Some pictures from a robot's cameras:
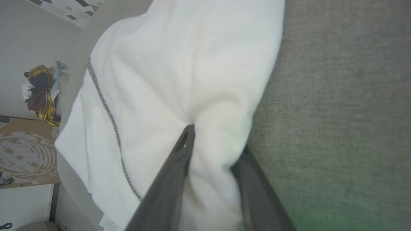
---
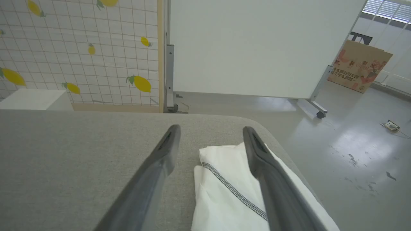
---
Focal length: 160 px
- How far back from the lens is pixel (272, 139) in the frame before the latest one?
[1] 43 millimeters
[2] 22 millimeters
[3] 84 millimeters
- 3
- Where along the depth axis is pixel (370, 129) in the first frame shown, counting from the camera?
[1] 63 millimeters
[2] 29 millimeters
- 1
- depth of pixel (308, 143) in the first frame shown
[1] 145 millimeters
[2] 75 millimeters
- 2
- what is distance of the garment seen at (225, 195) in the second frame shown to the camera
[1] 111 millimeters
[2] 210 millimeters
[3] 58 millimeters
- 2
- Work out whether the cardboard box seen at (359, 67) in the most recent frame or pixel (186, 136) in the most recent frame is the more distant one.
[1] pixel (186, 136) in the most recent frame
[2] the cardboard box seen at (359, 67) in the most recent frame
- 2
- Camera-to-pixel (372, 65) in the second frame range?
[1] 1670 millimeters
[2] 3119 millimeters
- 1
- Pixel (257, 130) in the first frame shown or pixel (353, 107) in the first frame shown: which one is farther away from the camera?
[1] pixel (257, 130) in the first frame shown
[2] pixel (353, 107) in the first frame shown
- 1
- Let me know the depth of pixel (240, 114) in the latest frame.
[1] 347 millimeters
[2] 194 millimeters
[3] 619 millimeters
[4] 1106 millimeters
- 4
